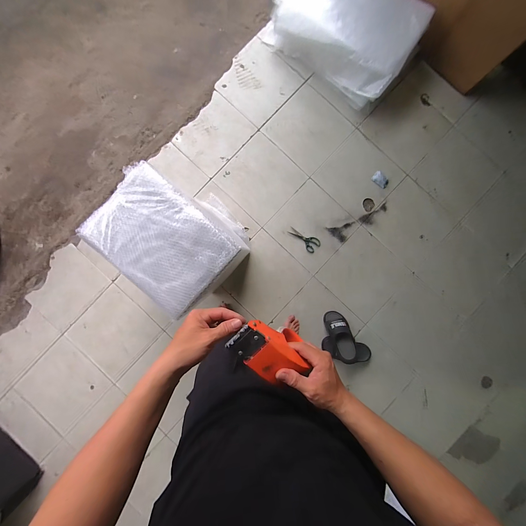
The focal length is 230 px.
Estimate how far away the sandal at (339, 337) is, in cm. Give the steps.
Edges: (338, 312), (338, 359)
Physical size across the line of sight ≈ 25.1 cm
Size in the image = 359 − 312 = 47 px
Depth = focal length × physical size ÷ size in the image = 230 × 25.1 ÷ 47 = 122.8 cm
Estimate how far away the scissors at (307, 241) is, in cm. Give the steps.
Edges: (291, 227), (314, 250)
Physical size across the line of sight ≈ 18.5 cm
Size in the image = √((314 − 291)² + (250 − 227)²) = 33 px
Depth = focal length × physical size ÷ size in the image = 230 × 18.5 ÷ 33 = 128.9 cm
